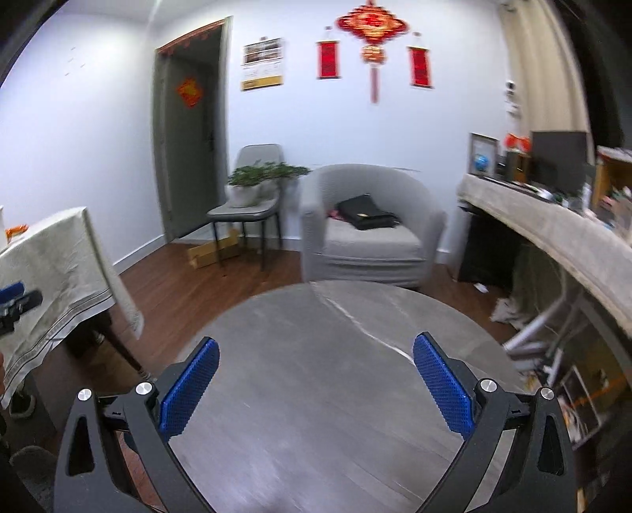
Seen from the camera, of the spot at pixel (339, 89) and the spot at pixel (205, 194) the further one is the spot at pixel (205, 194).
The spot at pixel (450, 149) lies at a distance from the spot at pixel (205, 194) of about 2.56 m.
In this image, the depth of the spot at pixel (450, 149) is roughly 1.33 m.
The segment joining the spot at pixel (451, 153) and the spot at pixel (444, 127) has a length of 0.19 m.
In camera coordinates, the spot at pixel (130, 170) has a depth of 1.55 m.
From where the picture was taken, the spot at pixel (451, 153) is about 1.34 m away.
